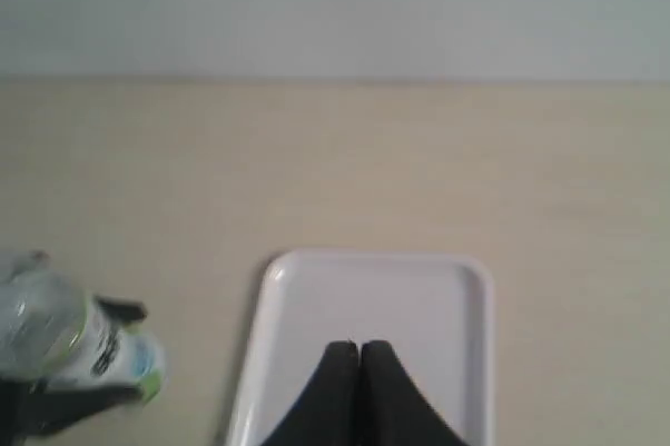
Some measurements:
[request] With the camera's rightward direction counted as positive, is the sideways correction the gripper needs to line up with the bottle at 67,335 positive or negative? Answer in JSON.
[reply] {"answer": "negative"}
[request] Fill the blank with left or right so the sentence is correct for the camera view: 'The gripper is not to the ___ of the bottle at 67,335.'
Answer in JSON.
[reply] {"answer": "left"}
